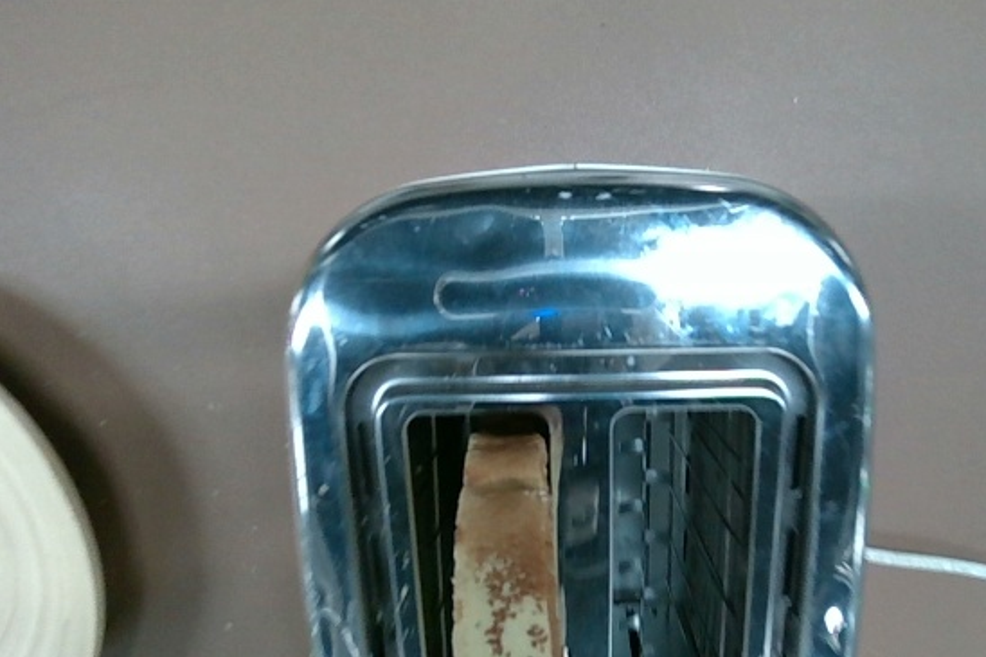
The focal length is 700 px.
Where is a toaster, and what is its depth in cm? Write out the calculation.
Position in the image: (666, 321)
Endpoints: (294, 453), (865, 490)
Apparent size = √((865 − 294)² + (490 − 453)²) = 572 px
Real size ≈ 14.7 cm
Depth = focal length × real size ÷ apparent size = 700 × 14.7 ÷ 572 = 18.0 cm
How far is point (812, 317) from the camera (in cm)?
16.6
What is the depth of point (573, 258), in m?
0.16
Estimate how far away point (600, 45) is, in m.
0.32
